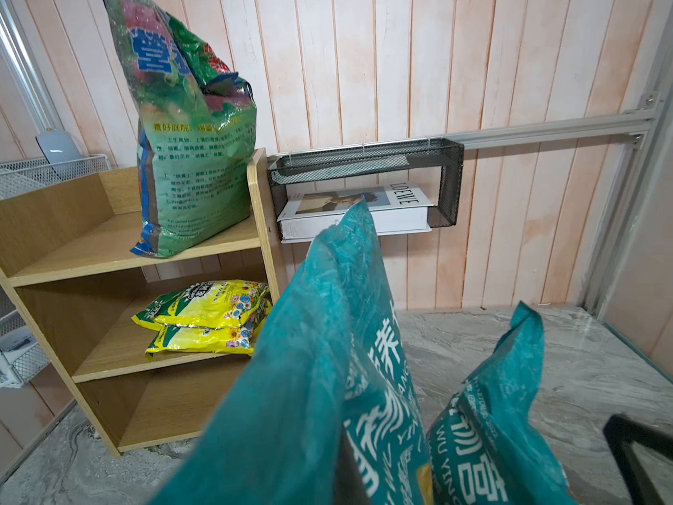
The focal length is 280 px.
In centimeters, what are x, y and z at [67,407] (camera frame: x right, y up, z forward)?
(-56.7, -30.4, 55.1)

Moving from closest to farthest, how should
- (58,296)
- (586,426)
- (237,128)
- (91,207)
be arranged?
(237,128) < (58,296) < (586,426) < (91,207)

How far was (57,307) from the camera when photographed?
37.1cm

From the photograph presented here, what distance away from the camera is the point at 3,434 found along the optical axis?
0.477 metres

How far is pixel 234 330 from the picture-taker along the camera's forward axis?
0.375 metres

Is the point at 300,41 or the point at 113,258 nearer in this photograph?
the point at 113,258

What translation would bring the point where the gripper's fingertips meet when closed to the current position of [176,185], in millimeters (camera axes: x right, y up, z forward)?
(-158, 116, 186)

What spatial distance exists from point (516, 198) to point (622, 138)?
0.196m

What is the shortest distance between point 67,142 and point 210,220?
17.53 inches

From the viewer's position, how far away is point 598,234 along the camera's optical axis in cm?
64.4

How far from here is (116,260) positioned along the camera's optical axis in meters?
0.327

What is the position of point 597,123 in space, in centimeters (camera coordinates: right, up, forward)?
(47.0, 21.8, 54.7)

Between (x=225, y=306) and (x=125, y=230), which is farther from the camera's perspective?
(x=125, y=230)

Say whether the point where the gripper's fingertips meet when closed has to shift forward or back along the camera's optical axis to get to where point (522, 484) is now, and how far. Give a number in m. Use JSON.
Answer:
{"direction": "forward", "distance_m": 0.062}

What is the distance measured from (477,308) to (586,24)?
52.9 centimetres

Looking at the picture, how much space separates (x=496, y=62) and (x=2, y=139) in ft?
3.174

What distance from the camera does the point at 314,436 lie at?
6.4 cm

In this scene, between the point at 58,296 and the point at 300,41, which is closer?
the point at 58,296

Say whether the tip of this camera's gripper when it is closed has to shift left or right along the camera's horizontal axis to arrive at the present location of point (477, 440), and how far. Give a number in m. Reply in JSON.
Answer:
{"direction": "right", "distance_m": 0.104}

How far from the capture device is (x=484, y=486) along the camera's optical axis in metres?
0.179

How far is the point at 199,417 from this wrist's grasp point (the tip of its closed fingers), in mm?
499

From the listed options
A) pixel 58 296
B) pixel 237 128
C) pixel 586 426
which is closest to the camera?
pixel 237 128

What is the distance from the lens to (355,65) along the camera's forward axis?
561 mm

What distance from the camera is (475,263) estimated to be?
26.97 inches

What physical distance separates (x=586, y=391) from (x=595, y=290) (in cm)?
26.9

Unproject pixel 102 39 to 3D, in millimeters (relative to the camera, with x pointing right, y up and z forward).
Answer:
(-472, 402, 548)

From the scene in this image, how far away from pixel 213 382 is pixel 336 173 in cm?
44.2
